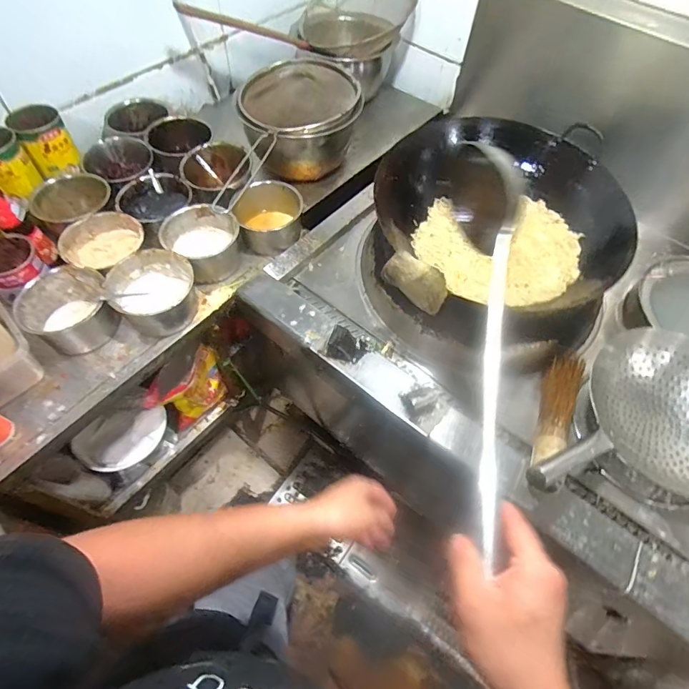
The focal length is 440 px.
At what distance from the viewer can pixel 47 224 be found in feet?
3.008

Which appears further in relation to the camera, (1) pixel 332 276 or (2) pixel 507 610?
(1) pixel 332 276

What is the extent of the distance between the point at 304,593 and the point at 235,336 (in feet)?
2.617

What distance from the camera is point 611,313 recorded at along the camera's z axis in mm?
987

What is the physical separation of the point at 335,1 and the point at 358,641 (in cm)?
184.5

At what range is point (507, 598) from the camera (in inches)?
11.84

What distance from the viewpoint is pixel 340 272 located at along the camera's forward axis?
1013 millimetres

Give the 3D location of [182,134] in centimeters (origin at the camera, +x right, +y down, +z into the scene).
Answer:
(-39.2, -50.8, 106.6)

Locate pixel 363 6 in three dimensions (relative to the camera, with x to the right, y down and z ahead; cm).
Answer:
(5.4, -96.8, 126.4)

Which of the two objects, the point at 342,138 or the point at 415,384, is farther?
the point at 342,138

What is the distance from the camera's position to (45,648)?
256 millimetres

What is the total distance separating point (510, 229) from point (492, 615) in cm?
38.2

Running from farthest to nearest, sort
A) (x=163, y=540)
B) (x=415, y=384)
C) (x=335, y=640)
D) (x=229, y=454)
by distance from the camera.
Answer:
1. (x=229, y=454)
2. (x=335, y=640)
3. (x=415, y=384)
4. (x=163, y=540)

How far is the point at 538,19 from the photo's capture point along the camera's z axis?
1.230 meters

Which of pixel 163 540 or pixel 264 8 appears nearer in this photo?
pixel 163 540

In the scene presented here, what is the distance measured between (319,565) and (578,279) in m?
1.086

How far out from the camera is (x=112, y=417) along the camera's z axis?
1108mm

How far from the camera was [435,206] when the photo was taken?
1010 millimetres

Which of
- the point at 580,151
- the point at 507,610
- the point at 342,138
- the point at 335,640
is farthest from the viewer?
the point at 335,640

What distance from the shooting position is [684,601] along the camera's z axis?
64.8 centimetres

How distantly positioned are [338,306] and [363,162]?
42.4cm

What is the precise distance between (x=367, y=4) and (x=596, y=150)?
81.1 centimetres

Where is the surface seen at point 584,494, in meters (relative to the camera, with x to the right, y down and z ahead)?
(0.420, 0.264, 0.772)
